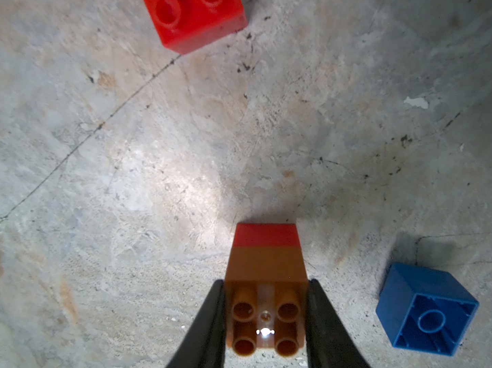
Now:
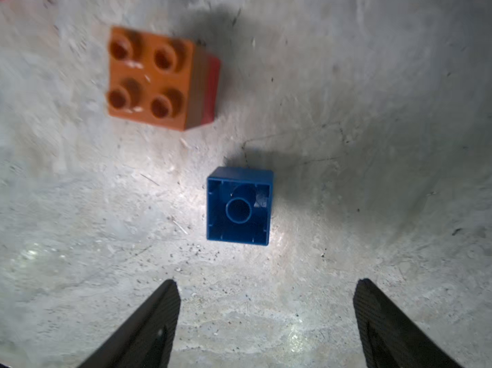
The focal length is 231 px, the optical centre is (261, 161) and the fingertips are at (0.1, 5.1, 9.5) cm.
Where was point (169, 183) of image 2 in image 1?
[328, 267]
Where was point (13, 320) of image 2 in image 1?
out of view
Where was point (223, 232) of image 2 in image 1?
[409, 340]
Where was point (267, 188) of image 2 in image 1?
[472, 307]
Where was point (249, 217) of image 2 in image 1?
[439, 328]
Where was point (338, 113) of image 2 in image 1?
out of view
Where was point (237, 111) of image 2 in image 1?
[422, 209]
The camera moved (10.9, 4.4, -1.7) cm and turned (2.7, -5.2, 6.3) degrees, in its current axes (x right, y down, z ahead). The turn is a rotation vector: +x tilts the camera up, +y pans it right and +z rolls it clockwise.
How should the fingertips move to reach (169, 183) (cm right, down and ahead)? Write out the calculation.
In image 1: (328, 267)
Lens distortion: small
Without the rotation = (328, 267) rotated by (-2.7, 5.2, -6.3) degrees = (366, 275)
Disparity in x = 366 - 169 = 197 px
Pixels from centre = 366 - 261 = 105 px
Depth = (focal length * move right - pixels from centre * move ahead) / disparity = (231 * 10.9 - 105 * (-1.7)) / 197 = (2517.9 - (-178.5)) / 197 = 2696.4 / 197 = 13.7 cm
Right of the camera = (x - centre x) * depth / focal length = (169 - 261) * 13.7 / 231 = -5.5 cm
Down from the camera = (y - centre y) * depth / focal length = (183 - 161) * 13.7 / 231 = 1.3 cm
From the fingertips = (right, down, depth) - fingertips = (-5.5, 1.3, 13.7) - (0.1, 5.1, 9.5) = (-5.6, -3.8, 4.2) cm
Between the fingers? no
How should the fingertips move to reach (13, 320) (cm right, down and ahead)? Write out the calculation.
In image 1: out of view, so can't triangulate
Estimated depth: about 16.9 cm
Right of the camera: about -18.2 cm
Down from the camera: about 10.9 cm
From the fingertips = (right, down, depth) - fingertips = (-18.2, 10.9, 16.9) - (0.1, 5.1, 9.5) = (-18.3, 5.8, 7.4) cm
Between the fingers? no
